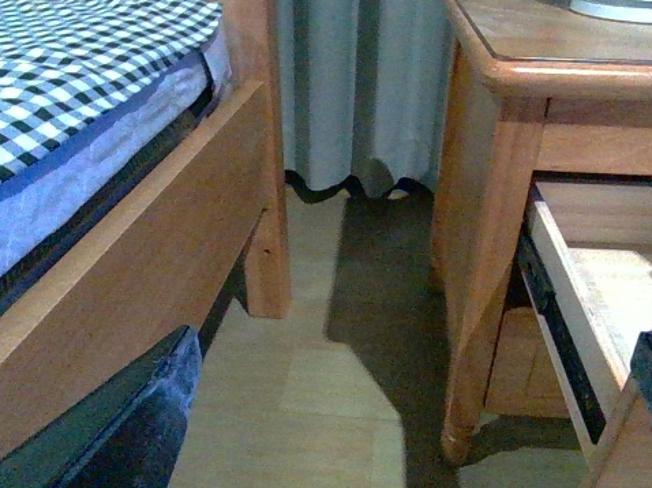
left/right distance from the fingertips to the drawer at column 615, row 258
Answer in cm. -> That's 19.1cm right.
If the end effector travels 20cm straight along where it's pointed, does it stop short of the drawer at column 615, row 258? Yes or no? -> Yes
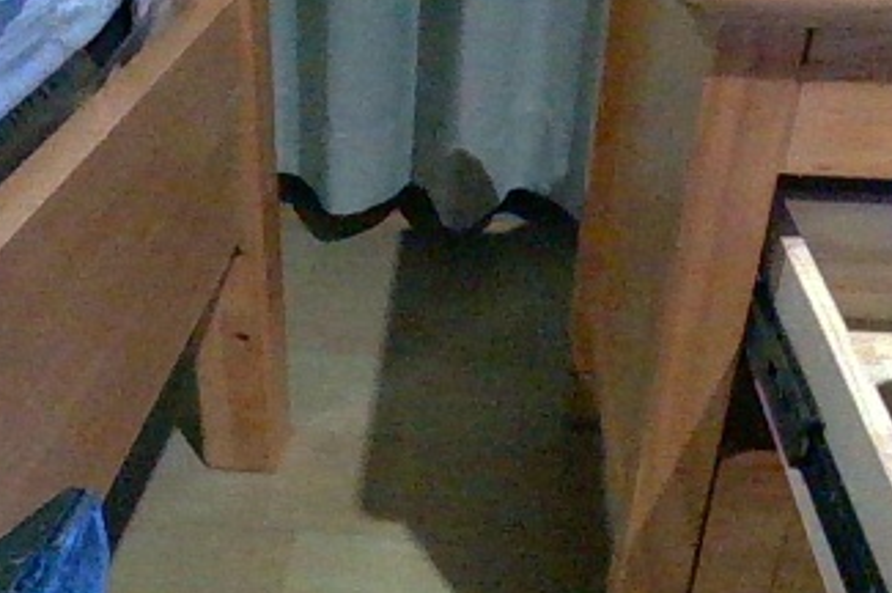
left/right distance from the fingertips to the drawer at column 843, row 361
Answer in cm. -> That's 12.2cm right.
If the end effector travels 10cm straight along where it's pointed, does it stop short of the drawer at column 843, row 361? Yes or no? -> Yes
